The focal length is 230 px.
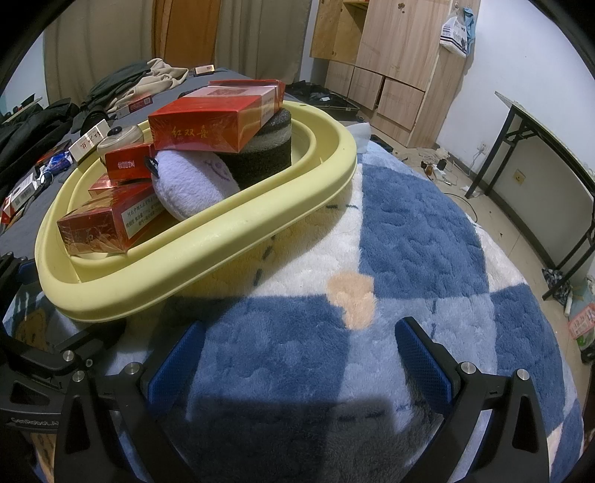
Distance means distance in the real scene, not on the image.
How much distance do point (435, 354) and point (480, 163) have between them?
178.1 centimetres

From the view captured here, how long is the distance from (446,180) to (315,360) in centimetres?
145.5

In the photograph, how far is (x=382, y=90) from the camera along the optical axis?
127.4cm

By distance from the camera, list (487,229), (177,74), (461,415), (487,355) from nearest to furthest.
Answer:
1. (461,415)
2. (487,355)
3. (177,74)
4. (487,229)

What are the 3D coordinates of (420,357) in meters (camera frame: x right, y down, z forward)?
(0.051, 0.045, 0.082)

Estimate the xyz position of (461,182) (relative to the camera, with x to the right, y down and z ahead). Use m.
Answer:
(1.041, -0.439, 1.198)

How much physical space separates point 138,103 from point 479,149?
1854mm

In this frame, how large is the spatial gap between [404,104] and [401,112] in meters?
0.070

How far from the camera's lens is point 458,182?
3.886ft

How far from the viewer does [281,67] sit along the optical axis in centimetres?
133.0

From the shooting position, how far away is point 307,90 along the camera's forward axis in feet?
4.736

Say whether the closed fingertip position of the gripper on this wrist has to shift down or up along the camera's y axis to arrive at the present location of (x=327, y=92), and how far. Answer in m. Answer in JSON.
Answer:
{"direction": "up", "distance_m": 1.251}

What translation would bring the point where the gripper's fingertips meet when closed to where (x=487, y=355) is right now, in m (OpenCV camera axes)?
(0.116, 0.029, -0.031)

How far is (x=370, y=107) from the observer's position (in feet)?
4.639

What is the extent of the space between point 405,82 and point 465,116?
518 millimetres

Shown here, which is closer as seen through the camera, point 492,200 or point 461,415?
point 461,415

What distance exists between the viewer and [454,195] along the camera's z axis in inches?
42.26

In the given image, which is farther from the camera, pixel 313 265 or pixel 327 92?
pixel 327 92

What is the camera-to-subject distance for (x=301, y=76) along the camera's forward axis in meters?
1.571

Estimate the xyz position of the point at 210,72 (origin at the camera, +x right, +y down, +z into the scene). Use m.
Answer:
(-0.254, -0.499, 0.470)

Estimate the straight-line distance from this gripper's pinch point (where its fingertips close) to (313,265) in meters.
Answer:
0.029

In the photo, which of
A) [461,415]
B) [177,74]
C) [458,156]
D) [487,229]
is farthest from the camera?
[458,156]

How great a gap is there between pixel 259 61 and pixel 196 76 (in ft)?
3.606

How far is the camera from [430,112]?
117.9cm

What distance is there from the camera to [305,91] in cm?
141.5

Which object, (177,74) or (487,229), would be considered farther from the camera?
(487,229)

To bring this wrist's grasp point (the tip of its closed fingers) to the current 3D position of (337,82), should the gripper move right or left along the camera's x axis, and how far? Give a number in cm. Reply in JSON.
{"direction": "right", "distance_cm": 29.3}
